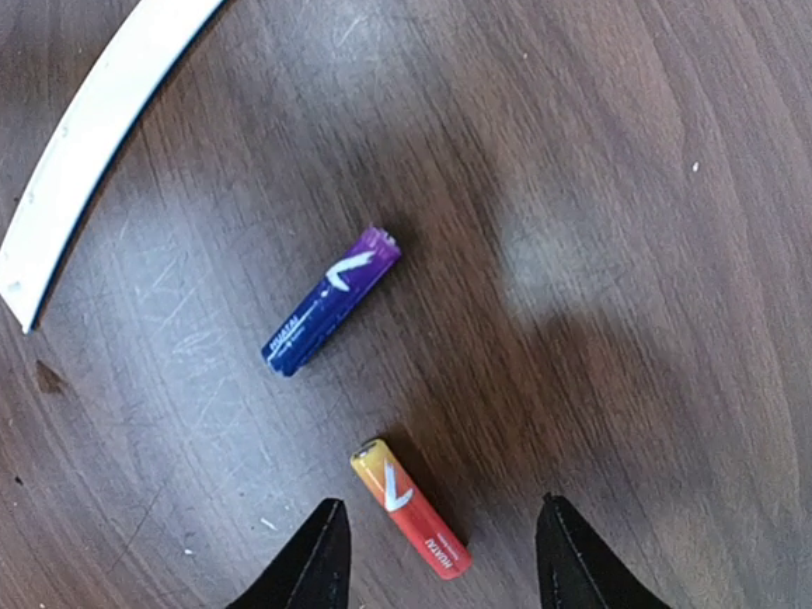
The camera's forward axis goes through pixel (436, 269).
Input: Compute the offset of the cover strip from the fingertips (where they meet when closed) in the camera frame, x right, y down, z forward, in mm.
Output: (-103, -101, 26)
